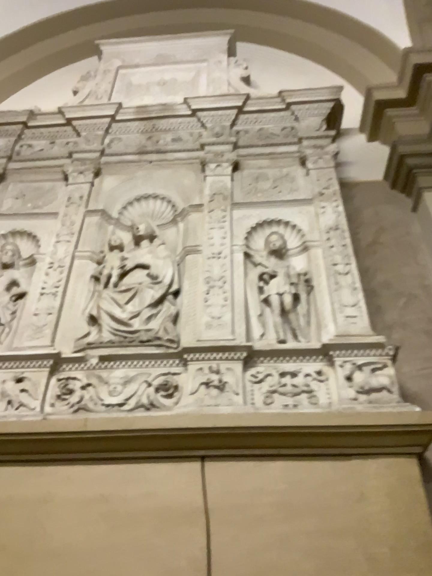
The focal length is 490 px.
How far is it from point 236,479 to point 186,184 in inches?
65.7

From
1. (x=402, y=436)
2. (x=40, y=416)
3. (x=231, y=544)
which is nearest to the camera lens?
(x=231, y=544)

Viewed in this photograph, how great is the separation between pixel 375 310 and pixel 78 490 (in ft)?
4.87

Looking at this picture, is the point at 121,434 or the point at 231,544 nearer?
the point at 231,544

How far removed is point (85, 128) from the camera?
3.05 m

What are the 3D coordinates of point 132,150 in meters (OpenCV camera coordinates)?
(-0.50, -0.81, 2.92)

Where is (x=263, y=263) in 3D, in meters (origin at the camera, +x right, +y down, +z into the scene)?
(0.22, -0.11, 2.33)

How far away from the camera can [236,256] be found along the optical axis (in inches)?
92.1

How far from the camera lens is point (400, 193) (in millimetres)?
2732

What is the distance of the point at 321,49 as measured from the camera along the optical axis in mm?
3633

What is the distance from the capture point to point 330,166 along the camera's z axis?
2.66 metres

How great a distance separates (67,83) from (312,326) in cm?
263

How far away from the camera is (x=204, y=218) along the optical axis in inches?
99.6

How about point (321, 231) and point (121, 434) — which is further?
point (321, 231)

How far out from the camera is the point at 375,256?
8.15 ft

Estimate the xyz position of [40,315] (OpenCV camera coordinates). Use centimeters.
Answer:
(-79, 13, 219)

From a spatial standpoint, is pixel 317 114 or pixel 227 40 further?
pixel 227 40

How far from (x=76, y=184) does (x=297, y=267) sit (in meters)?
1.38

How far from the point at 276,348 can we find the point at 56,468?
3.05 feet

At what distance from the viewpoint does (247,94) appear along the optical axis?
304cm

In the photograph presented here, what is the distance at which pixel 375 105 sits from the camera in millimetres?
2980

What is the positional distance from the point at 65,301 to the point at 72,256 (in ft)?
0.92

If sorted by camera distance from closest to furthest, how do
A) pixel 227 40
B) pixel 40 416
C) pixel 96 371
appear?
pixel 40 416 < pixel 96 371 < pixel 227 40
